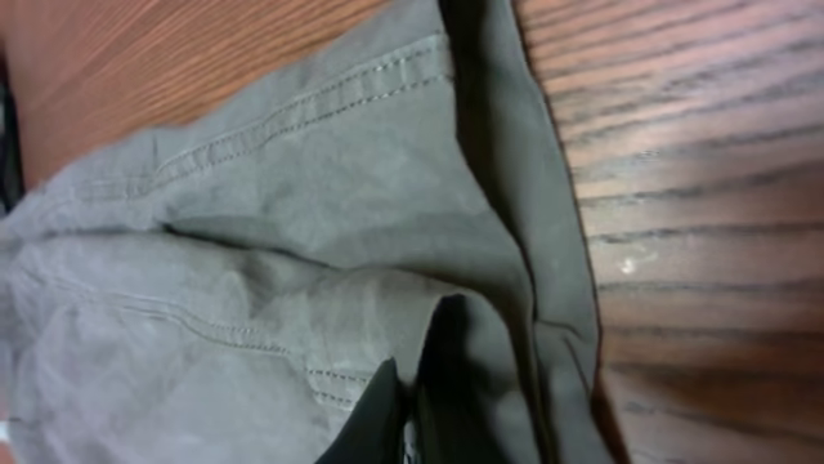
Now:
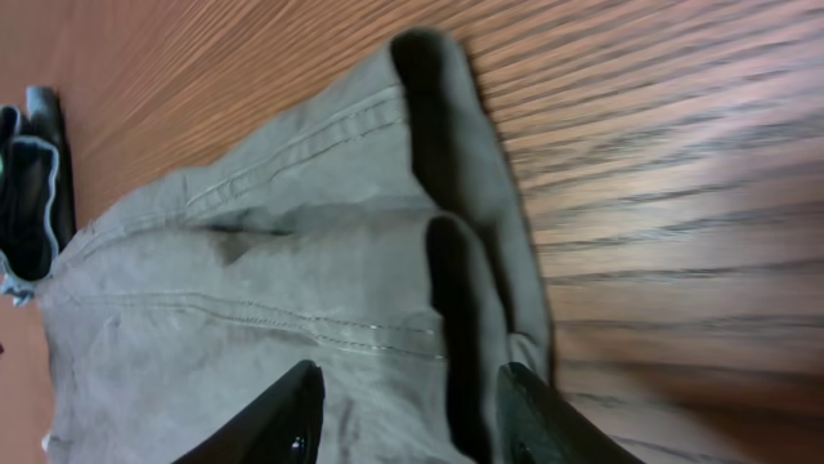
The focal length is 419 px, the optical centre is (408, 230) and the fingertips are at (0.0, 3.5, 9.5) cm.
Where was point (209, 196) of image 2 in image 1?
[182, 161]
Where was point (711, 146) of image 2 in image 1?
[820, 77]
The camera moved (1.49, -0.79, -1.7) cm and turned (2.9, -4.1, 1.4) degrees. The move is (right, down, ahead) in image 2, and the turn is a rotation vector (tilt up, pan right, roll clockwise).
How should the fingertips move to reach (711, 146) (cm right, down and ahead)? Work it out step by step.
Match in image 1: (820, 77)
Lens distortion: small
Corrected for the turn = (820, 77) rotated by (-2.9, 4.1, -1.4) degrees = (871, 79)
Shift in x = 871 - 711 = 160 px
Pixels from centre = 871 - 408 = 463 px
Depth = (focal length · move right - pixels from centre · move ahead) / shift = (419 · 1.49 - 463 · (-1.7)) / 160 = (624.31 - (-787.1)) / 160 = 1411.41 / 160 = 8.8 cm
Right of the camera = (x - centre x) · depth / focal length = (711 - 408) · 8.8 / 419 = 6.4 cm
Down from the camera = (y - centre y) · depth / focal length = (146 - 230) · 8.8 / 419 = -1.8 cm
Offset = (right, down, depth) - fingertips = (6.4, -1.8, 8.8) - (0.0, 3.5, 9.5) = (6.4, -5.3, -0.7) cm
Would the fingertips close on that exact spot? no
